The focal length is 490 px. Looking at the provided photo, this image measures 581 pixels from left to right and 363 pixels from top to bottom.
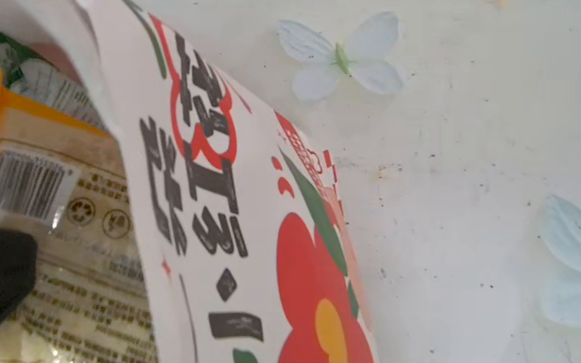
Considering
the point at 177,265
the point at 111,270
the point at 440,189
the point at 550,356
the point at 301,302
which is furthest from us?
the point at 440,189

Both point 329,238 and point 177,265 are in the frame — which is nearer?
point 177,265

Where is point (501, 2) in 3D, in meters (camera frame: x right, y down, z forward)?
(0.174, -0.145, 0.462)

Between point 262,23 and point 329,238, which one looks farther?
point 262,23

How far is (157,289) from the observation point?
8.6cm

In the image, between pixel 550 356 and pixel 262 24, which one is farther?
pixel 262 24

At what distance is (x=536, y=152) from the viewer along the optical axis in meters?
0.41

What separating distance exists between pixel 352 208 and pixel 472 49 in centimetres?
17.0

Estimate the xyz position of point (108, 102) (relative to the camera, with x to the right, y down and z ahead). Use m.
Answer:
(-0.034, -0.014, 0.086)

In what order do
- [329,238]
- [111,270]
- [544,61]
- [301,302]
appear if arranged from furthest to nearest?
[544,61]
[329,238]
[301,302]
[111,270]

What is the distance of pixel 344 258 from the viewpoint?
22.6cm

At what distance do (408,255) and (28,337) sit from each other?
11.46 inches

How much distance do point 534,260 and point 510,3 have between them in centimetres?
21.1

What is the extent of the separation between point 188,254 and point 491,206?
1.081 feet

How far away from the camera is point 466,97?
1.395 ft

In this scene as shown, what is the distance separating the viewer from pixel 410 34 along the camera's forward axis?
1.467ft

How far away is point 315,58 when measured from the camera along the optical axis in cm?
43.6

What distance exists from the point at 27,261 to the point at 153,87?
2.25 inches

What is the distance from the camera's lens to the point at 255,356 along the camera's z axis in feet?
0.41

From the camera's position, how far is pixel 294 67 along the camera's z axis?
432 millimetres

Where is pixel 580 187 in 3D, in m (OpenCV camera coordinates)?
(0.196, 0.002, 0.400)

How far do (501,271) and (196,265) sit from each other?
1.030 ft

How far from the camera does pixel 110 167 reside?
0.14 m
